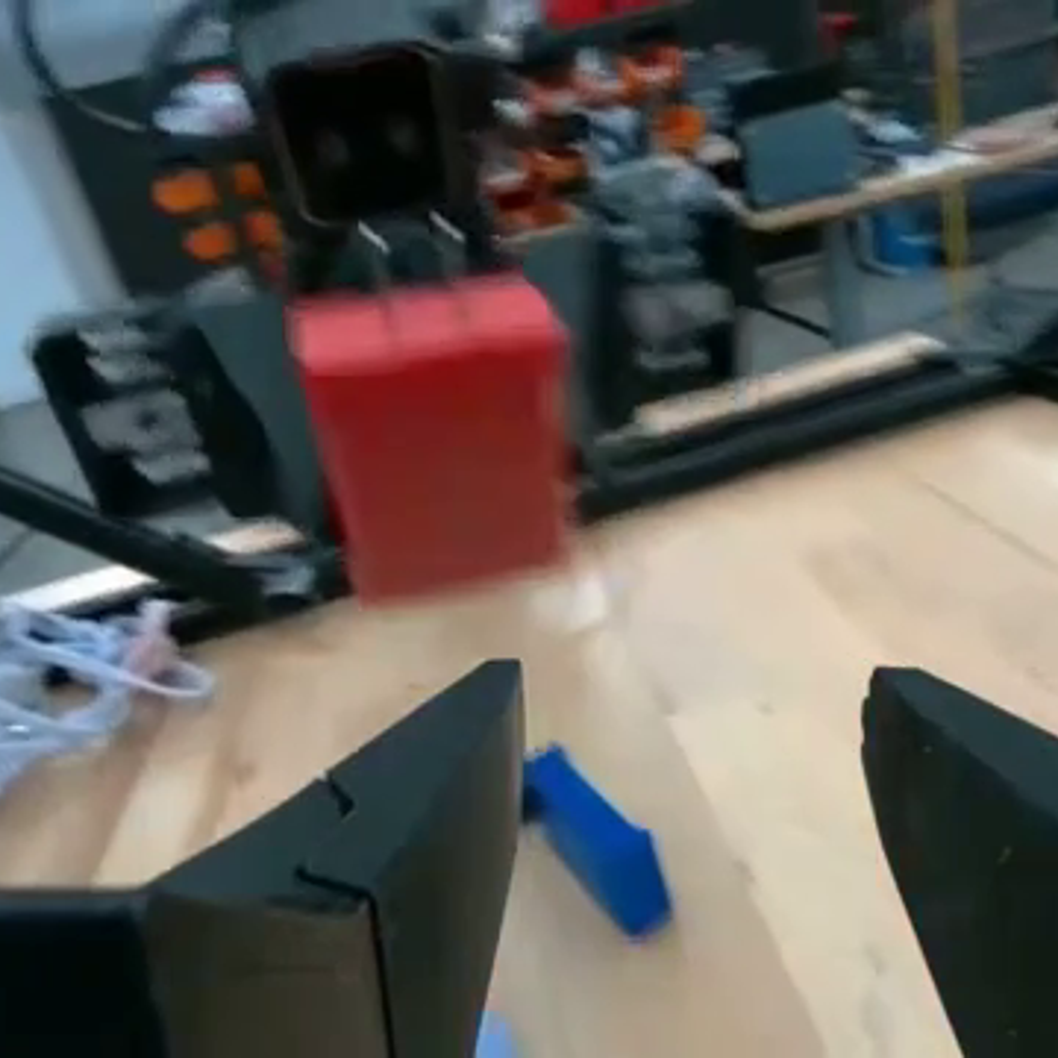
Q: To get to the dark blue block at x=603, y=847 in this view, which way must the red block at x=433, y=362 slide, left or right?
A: Right.
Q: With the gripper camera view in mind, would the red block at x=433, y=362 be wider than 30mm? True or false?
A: True.
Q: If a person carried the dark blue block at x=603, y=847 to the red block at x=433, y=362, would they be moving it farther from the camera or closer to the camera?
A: Closer.
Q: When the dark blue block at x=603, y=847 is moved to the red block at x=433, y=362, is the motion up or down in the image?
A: Up.
